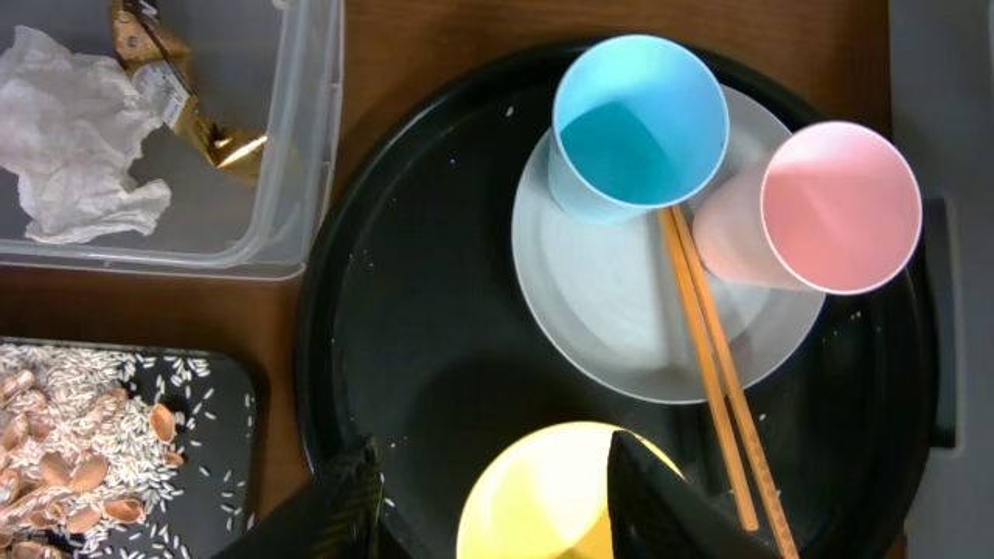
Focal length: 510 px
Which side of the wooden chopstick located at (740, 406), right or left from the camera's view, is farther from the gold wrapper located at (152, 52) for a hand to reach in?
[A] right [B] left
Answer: [A] right
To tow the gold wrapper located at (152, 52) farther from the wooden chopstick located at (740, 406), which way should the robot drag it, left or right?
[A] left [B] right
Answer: [A] left
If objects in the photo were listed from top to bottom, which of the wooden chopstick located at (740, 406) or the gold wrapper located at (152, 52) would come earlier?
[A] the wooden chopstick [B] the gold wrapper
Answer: [B] the gold wrapper
